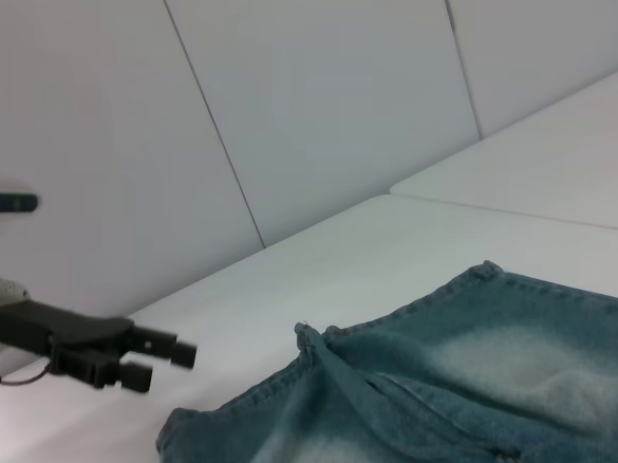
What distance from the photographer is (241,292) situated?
2.479ft

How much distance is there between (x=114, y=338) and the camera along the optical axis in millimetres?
470

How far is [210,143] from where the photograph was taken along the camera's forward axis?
0.85 meters

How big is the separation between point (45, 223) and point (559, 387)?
0.63m

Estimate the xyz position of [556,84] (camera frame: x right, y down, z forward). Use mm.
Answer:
(401, -239, 1047)

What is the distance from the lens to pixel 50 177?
2.562 feet

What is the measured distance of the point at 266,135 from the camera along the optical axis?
0.88 meters

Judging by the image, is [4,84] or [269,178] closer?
[4,84]

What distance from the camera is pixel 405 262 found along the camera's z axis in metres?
0.67

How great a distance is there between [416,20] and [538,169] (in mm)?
294

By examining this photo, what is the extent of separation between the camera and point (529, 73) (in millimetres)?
1023

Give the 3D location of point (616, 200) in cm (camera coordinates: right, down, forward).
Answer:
(30.2, -3.1, 63.4)

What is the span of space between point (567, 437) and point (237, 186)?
2.019 feet

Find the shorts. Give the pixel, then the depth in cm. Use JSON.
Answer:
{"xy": [442, 384], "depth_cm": 42.5}

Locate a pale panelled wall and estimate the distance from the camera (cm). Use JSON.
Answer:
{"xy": [316, 98], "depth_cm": 89.6}

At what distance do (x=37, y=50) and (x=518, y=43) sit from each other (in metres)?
0.69

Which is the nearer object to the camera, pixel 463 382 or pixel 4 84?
pixel 463 382

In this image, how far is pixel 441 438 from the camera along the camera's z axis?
372mm

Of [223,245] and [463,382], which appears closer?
[463,382]
